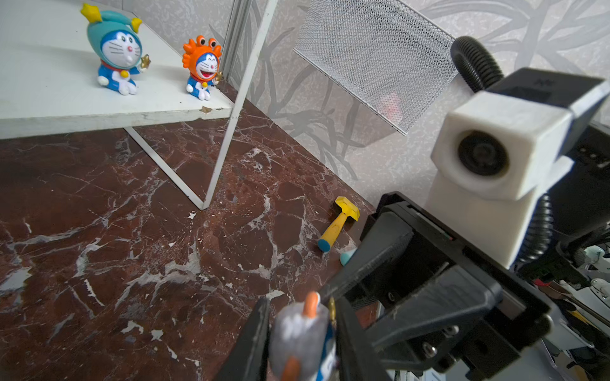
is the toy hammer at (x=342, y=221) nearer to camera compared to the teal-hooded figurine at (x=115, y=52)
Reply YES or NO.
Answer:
NO
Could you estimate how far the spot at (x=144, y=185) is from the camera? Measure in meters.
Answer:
It's about 0.306 m away.
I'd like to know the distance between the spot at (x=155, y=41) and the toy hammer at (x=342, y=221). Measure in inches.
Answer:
15.1 in or so.
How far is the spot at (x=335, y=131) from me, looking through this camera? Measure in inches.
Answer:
I'd say 26.3 in.
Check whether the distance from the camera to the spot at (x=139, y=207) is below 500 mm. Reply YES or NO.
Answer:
YES
